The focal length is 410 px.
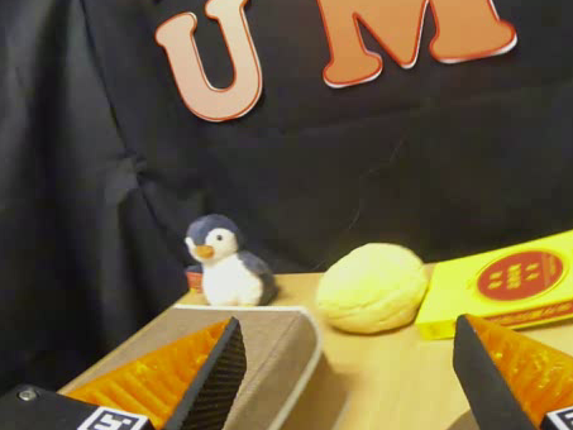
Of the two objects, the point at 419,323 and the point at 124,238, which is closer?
the point at 419,323

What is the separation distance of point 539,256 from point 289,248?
590 mm

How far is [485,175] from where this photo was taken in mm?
684

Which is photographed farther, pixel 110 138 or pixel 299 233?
pixel 110 138

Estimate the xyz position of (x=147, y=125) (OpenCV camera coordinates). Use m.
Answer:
(-0.394, -0.268, 1.087)

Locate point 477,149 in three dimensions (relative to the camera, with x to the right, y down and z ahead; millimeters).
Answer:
(337, -127, 672)

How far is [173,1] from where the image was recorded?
877 millimetres

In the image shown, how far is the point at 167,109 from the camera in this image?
40.79 inches

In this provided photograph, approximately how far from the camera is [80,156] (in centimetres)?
111.0

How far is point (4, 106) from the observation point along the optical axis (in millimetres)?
950

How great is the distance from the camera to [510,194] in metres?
0.675

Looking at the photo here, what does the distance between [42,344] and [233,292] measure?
2.361 ft

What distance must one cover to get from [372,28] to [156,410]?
0.735 metres

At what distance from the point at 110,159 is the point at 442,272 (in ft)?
3.158

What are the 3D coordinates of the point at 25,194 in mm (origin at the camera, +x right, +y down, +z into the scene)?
(-730, -33, 993)

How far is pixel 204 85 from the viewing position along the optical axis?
916mm

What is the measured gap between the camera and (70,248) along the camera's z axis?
1.092 meters

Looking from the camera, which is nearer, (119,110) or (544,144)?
(544,144)

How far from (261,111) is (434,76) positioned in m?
0.378

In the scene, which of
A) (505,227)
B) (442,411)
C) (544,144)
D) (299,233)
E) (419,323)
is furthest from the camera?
(299,233)

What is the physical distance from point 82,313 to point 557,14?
1.404 m

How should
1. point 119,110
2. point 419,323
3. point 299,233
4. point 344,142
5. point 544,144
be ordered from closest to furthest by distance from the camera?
point 419,323
point 544,144
point 344,142
point 299,233
point 119,110

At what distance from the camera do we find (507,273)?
1.723 ft
